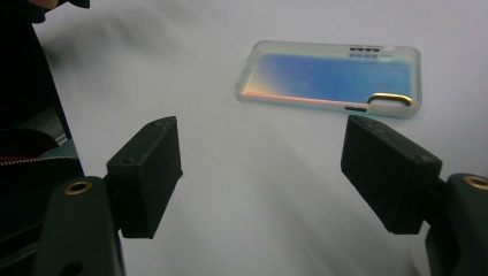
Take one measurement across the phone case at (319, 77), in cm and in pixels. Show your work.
Actual size ≈ 15.3 cm
Edges: (240, 74), (421, 83)
Size in the image = √((421 − 240)² + (83 − 74)²) = 181 px
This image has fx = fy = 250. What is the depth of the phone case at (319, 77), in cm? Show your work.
Depth = focal length × actual size / size in the image = 250 × 15.3 / 181 = 21.1 cm
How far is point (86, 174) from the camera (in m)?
0.217
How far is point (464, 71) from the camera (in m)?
0.194
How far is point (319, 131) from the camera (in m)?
0.191
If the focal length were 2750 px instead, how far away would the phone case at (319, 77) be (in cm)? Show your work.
Depth = focal length × actual size / size in the image = 2750 × 15.3 / 181 = 232.5 cm
